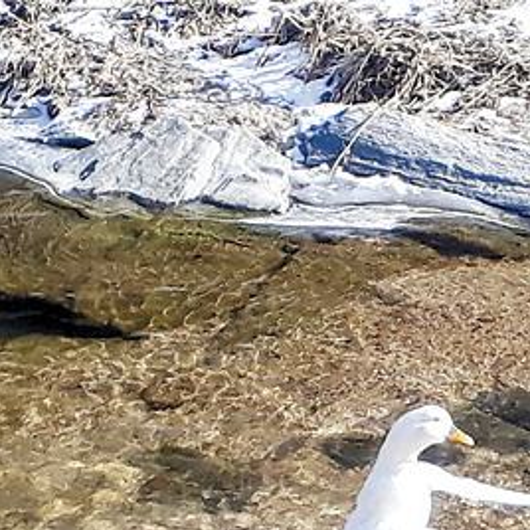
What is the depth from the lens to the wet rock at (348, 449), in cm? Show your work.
Edge pixels: (321, 444), (381, 446)
Actual size across the line of sight ≈ 24.8 cm
Size in pixels = √((381 - 321)² + (446 - 444)²) = 60 px
Focal length ≈ 1270 px
Distance = focal length × actual size / size in pixels = 1270 × 24.8 / 60 = 524.9 cm
